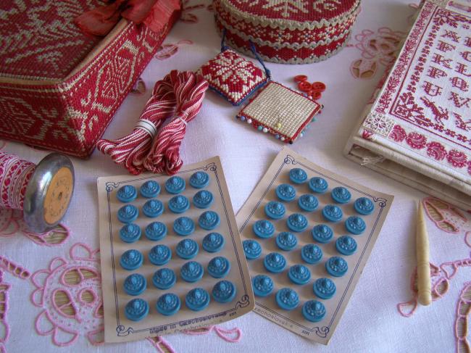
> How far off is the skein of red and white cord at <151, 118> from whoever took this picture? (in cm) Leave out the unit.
41.3
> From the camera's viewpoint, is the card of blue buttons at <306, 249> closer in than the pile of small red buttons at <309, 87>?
Yes
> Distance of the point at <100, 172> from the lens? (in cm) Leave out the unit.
40.5
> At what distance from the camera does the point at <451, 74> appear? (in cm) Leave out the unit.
44.4
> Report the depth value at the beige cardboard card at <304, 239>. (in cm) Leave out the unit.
38.1
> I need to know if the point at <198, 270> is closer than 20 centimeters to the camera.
No
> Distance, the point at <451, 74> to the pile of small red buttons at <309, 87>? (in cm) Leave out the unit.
9.9
